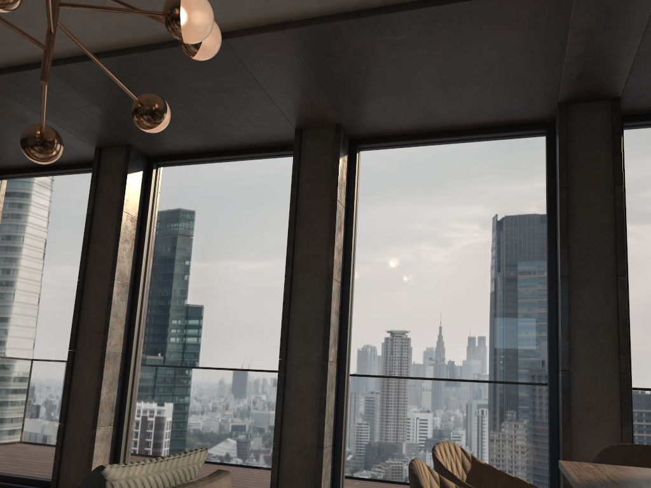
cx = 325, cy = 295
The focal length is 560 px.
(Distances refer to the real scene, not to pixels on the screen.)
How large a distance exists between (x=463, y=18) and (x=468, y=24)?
6 cm

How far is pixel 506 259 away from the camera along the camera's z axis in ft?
13.2

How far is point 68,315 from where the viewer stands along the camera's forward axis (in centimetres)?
514

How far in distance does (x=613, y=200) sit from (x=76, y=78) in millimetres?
3676

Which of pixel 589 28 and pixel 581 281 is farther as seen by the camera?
pixel 581 281

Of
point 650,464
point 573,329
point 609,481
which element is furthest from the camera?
point 573,329

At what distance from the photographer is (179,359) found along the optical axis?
15.4 ft

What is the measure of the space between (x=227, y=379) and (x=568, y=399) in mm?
2523

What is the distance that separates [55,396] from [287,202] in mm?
2711

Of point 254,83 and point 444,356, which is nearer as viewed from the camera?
point 254,83

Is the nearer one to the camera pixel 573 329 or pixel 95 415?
pixel 573 329

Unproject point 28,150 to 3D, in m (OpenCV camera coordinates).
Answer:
(-1.42, -0.69, 2.69)

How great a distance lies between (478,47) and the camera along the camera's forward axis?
128 inches

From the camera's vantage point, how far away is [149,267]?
16.3ft

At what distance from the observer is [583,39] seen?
313cm

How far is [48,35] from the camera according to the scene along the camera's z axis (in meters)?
2.08

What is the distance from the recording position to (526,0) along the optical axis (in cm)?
285

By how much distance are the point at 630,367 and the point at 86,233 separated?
14.2 ft

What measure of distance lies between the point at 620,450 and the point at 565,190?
5.84 feet

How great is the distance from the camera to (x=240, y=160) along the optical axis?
486 centimetres

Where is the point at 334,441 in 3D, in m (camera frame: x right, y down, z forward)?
(0.06, 1.07, 4.12)

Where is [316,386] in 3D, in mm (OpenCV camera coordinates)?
(-61, 648, 4014)

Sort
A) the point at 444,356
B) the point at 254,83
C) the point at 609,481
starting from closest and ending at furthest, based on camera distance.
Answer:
the point at 609,481
the point at 254,83
the point at 444,356
